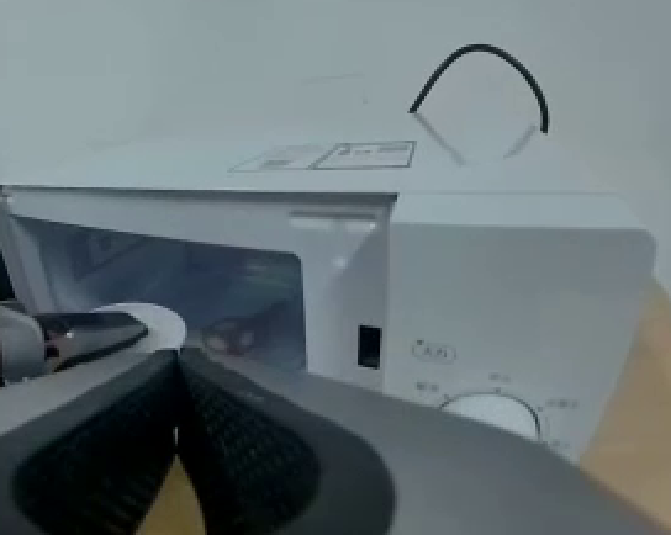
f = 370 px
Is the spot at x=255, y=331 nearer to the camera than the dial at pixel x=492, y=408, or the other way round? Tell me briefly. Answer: The dial at pixel x=492, y=408 is the nearer one.
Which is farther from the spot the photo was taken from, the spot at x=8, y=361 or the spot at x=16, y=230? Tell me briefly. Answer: I'd go with the spot at x=16, y=230.
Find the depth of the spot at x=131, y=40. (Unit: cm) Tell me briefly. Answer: It's about 63.7 cm away.
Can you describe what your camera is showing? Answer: My gripper is in front of a white microwave with a tinted window and a round control knob, with a black cable arching up behind it against a pale wall.
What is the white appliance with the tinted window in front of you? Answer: It looks like a microwave oven.
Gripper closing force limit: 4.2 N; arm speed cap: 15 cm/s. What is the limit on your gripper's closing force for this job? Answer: My gripper's closing force limit is 4.2 N.
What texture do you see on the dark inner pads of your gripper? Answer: The dark pads have a fine, grid-like textured surface.
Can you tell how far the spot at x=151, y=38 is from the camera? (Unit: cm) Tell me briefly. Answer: I'd say 62.6 cm.
